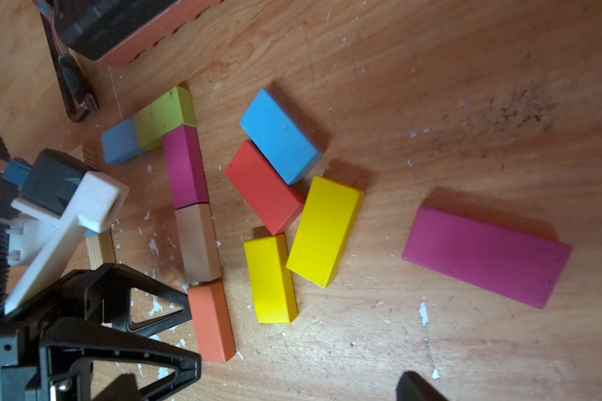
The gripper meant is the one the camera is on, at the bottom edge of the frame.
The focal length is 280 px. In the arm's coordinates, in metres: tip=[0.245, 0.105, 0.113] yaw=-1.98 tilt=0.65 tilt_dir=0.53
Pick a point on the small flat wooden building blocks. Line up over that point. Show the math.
Small flat wooden building blocks: pixel (323, 231)
Going straight down, the gripper lands at: (351, 300)
Error right in the image ≈ -0.014 m
Error up in the image ≈ 0.043 m
Image right, in the arm's axes = (cos(yaw), sin(yaw)) = (cos(-1.98), sin(-1.98)) = (-0.398, -0.917)
Image up, in the arm's axes = (-sin(yaw), cos(yaw)) = (0.917, -0.398)
Move = error right × image right + error up × image up = -0.014 × (-0.398, -0.917) + 0.043 × (0.917, -0.398) = (0.045, -0.004) m
New position = tip + move = (0.245, 0.105) + (0.045, -0.004) = (0.290, 0.101) m
Length of the move = √(0.045² + (-0.004)²) = 0.045 m
Already lined up (within 0.02 m)? 0.045 ≥ 0.02, so no
